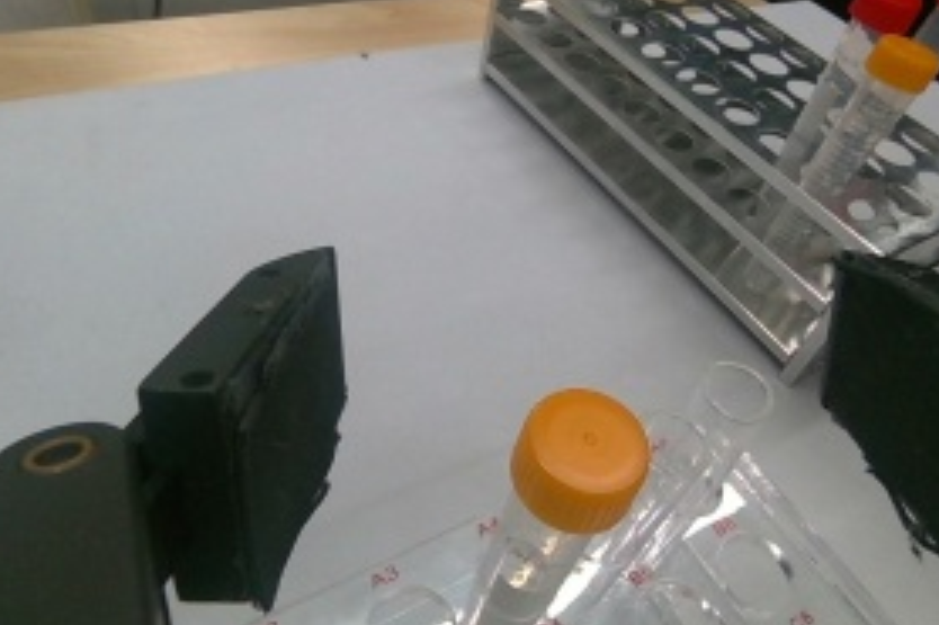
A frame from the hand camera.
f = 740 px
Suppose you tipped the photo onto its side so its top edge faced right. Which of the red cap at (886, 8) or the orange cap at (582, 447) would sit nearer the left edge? the orange cap
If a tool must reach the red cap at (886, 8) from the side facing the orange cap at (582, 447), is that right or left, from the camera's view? left
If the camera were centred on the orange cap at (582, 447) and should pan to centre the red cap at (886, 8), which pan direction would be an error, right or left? left
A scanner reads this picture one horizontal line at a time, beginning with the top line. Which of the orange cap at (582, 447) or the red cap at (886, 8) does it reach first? the red cap
